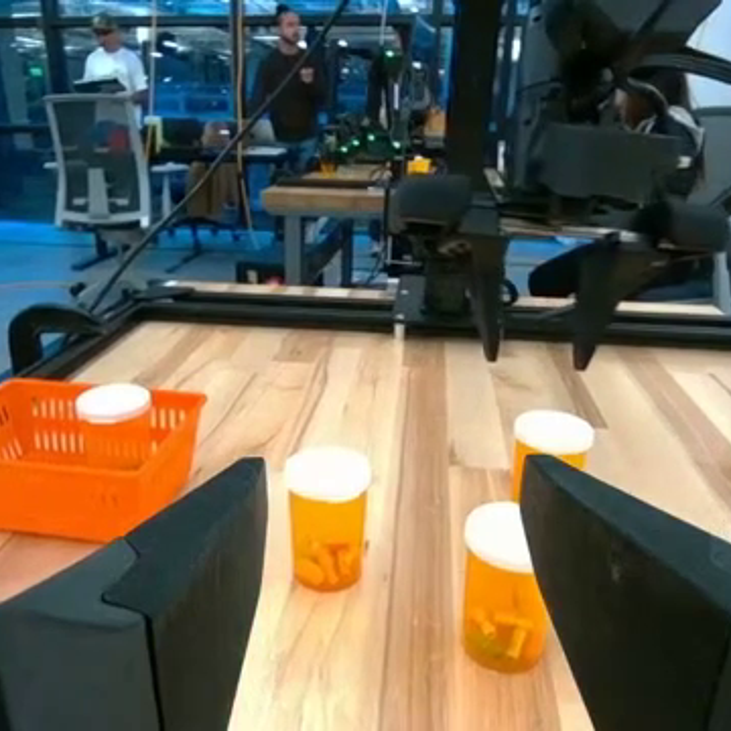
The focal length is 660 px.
Input: From the camera's perspective, should a hand pushing the round white cap seen at (116,403) sideways toward the gripper start on its left or right side?
Output: Left.
Input: Trimming one side off the image so that the round white cap seen at (116,403) stays in, which side goes, the left or right?
Output: Right.
Input: Hooking the orange basket seen at (3,443) and towing it leftward across the picture would take it which way, away from the centre or toward the centre?
Output: Away from the centre.
